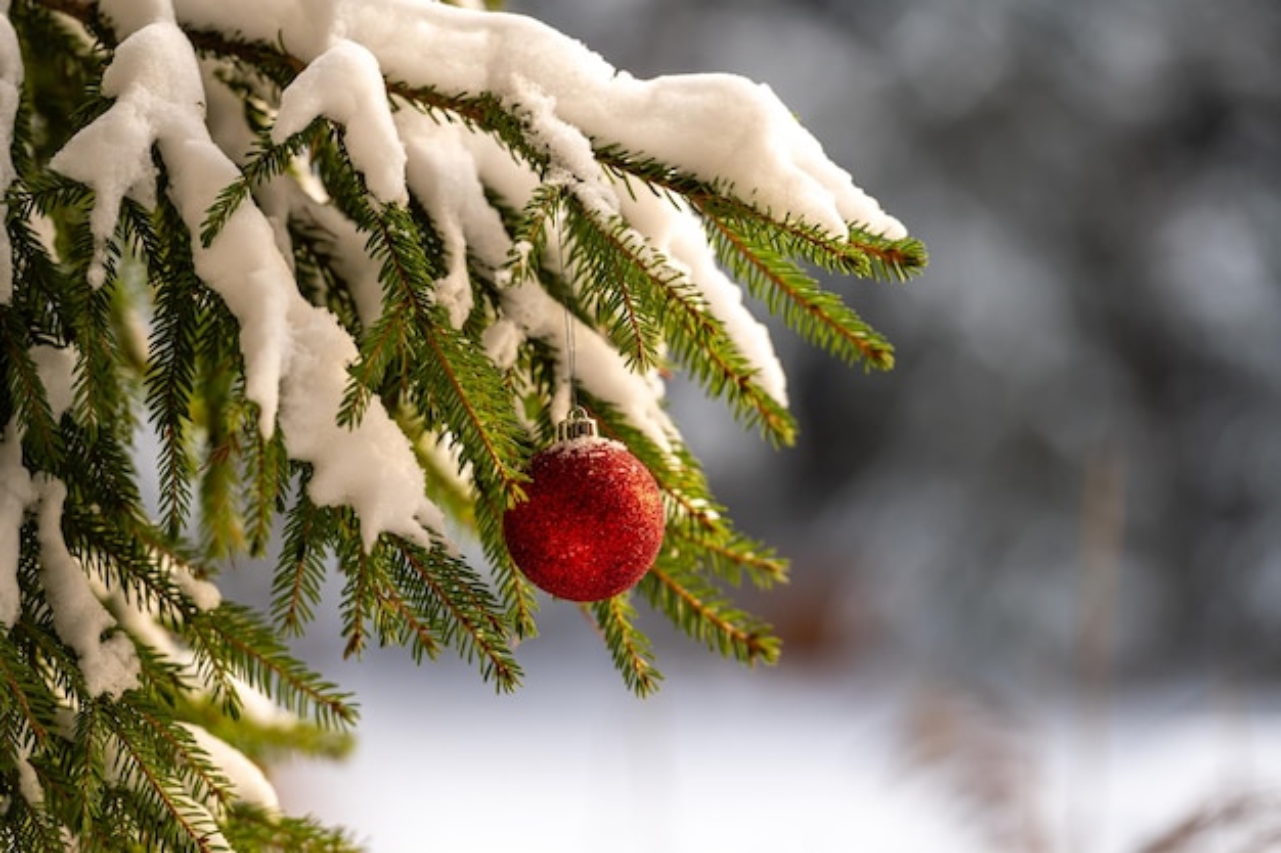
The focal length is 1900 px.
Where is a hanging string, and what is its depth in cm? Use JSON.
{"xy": [576, 410], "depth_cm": 72.5}
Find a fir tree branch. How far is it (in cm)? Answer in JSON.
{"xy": [801, 299], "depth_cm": 72.9}
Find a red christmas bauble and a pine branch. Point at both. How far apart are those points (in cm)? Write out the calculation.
Red christmas bauble: pixel (586, 520), depth ≈ 68.0 cm
Pine branch: pixel (174, 365), depth ≈ 72.9 cm
Difference across the image ≈ 17.0 cm
Depth difference = 72.9 - 68.0 = 4.9 cm
Straight-line distance = √(difference across the image² + depth difference²) = √(17.0² + 4.9²) = 17.7 cm
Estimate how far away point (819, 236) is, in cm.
68.6
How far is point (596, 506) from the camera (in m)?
0.68
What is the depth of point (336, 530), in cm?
72.1
